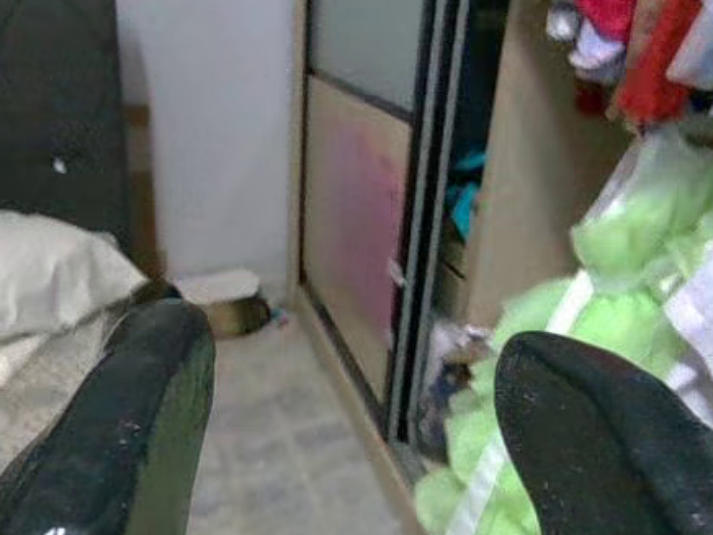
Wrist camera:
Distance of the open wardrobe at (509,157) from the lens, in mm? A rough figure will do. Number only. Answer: 1052
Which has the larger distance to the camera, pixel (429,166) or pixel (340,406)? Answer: pixel (340,406)
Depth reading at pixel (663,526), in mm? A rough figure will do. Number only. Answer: 63
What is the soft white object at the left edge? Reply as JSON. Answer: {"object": "pillow"}
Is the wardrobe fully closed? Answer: No, it is partly open, with clothes visible.
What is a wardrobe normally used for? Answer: Storing clothes
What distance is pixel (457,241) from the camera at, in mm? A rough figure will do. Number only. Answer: 1170
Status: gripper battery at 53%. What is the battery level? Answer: 53%
